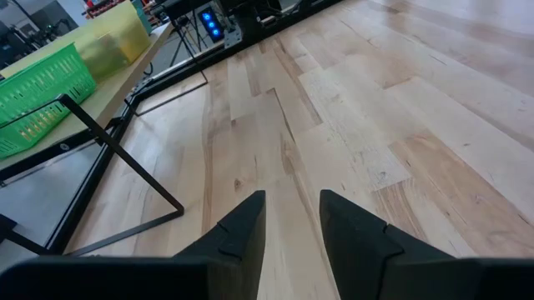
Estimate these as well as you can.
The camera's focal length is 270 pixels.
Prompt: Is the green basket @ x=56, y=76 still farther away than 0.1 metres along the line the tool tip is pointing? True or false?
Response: True

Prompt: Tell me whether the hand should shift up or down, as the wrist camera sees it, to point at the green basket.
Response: Up

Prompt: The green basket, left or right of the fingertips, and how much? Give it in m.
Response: 0.224 metres to the left

